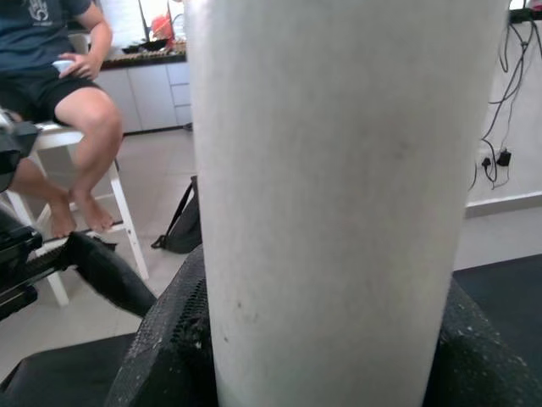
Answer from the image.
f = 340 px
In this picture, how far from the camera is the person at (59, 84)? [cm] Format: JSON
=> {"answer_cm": 112.1}
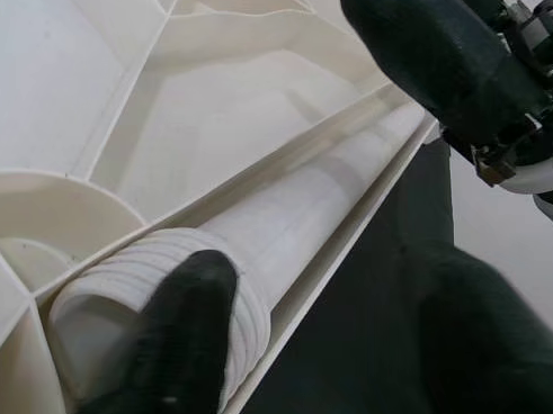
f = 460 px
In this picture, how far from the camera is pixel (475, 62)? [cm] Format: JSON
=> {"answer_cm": 12.1}
